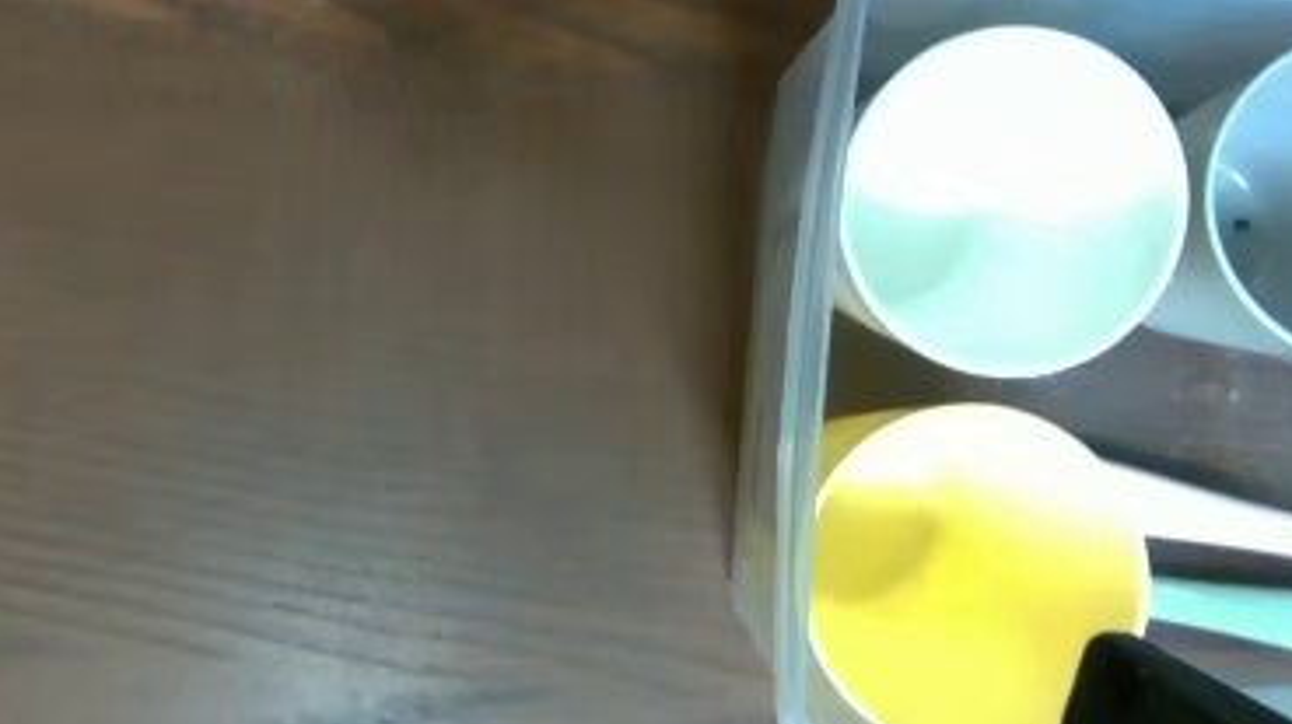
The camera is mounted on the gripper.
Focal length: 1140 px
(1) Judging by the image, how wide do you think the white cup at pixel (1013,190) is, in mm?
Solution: Somewhere near 75 mm.
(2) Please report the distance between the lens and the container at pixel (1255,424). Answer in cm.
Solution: The depth is 33.1 cm.
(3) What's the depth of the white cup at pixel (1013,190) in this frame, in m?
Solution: Looks like 0.245 m.
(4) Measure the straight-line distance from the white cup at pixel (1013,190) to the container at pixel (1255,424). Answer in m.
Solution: About 0.152 m, straight-line.
